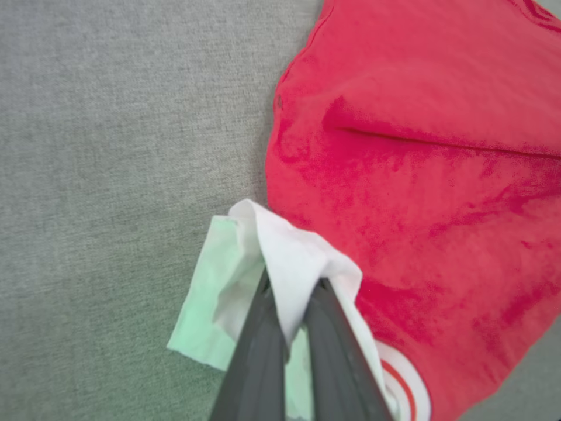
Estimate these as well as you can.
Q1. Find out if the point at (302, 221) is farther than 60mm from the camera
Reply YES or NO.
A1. YES

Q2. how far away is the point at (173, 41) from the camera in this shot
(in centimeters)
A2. 13.9

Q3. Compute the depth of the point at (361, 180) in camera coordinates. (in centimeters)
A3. 13.1

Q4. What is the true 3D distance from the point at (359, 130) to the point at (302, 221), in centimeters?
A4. 5.2

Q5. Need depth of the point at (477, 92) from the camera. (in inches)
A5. 5.4

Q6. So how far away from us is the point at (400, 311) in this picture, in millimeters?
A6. 121

